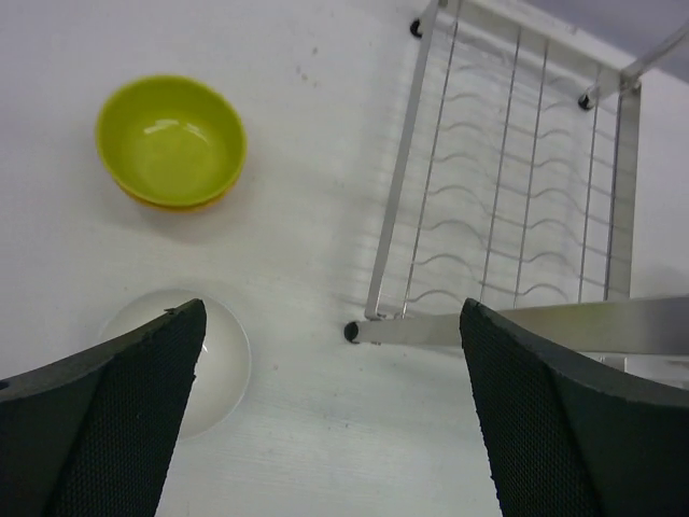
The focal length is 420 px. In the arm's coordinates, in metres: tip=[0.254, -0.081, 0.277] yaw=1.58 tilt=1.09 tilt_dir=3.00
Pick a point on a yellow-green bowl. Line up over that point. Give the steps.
Yellow-green bowl: at (170, 139)
Going straight down, the gripper lands at: (261, 347)
Offset right in the image ≈ -0.092 m
Offset up in the image ≈ 0.181 m
Image right, in the arm's axes = (cos(yaw), sin(yaw)) = (cos(1.58), sin(1.58)) = (-0.009, 1.000)
Image up, in the arm's axes = (-sin(yaw), cos(yaw)) = (-1.000, -0.009)
Move = offset right · image right + offset up · image up = -0.092 · (-0.009, 1.000) + 0.181 · (-1.000, -0.009) = (-0.180, -0.094) m
Goal = tip + move = (0.254, -0.081) + (-0.180, -0.094) = (0.074, -0.175) m
Distance to move = √((-0.180)² + (-0.094)²) = 0.203 m
Lined up already (within 0.02 m)? 0.203 ≥ 0.02, so no
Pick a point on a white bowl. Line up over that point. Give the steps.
White bowl: at (223, 366)
Going straight down, the gripper lands at: (261, 347)
Offset right in the image ≈ -0.034 m
Offset up in the image ≈ -0.018 m
Image right, in the arm's axes = (cos(yaw), sin(yaw)) = (cos(1.58), sin(1.58)) = (-0.009, 1.000)
Image up, in the arm's axes = (-sin(yaw), cos(yaw)) = (-1.000, -0.009)
Move = offset right · image right + offset up · image up = -0.034 · (-0.009, 1.000) + (-0.018) · (-1.000, -0.009) = (0.018, -0.034) m
Goal = tip + move = (0.254, -0.081) + (0.018, -0.034) = (0.272, -0.115) m
Distance to move = √(0.018² + (-0.034)²) = 0.038 m
Lined up already (within 0.02 m)? 0.038 ≥ 0.02, so no
